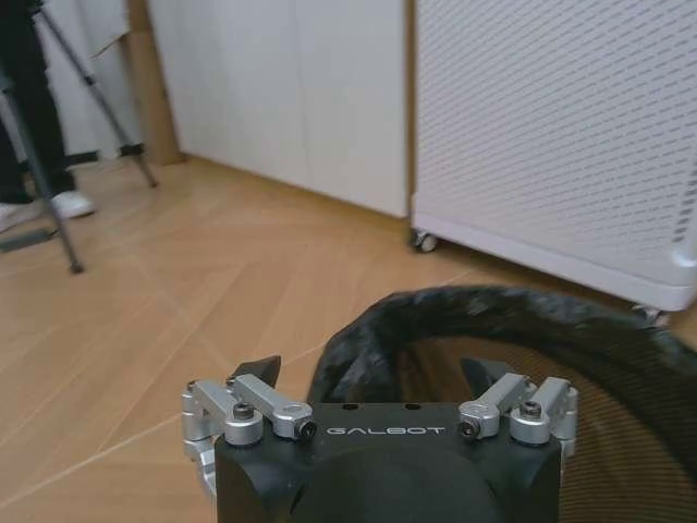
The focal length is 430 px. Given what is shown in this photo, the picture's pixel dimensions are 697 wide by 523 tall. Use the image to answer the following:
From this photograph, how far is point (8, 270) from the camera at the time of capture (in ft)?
3.672

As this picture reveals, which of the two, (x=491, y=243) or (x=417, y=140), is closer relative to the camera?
(x=491, y=243)

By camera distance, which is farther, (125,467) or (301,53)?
(301,53)

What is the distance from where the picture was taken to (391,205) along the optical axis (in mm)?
1061

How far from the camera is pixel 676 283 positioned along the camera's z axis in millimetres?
628

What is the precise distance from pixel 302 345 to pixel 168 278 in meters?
0.452

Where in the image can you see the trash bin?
[513, 317]

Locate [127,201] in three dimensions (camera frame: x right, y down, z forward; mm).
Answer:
(-866, -259, 1661)

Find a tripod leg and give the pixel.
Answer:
(36,168)

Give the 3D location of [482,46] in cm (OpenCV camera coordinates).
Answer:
(23.3, -39.0, 75.2)

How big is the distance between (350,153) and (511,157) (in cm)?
46.5

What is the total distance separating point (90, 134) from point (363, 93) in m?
2.160

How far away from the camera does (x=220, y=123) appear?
1704 millimetres

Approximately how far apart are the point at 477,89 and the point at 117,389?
0.793 meters

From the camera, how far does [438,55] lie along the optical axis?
2.730ft

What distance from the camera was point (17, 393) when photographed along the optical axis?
0.657 metres

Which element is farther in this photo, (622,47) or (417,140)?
(417,140)

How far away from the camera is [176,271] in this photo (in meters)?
1.024

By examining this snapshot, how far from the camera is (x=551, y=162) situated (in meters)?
0.718
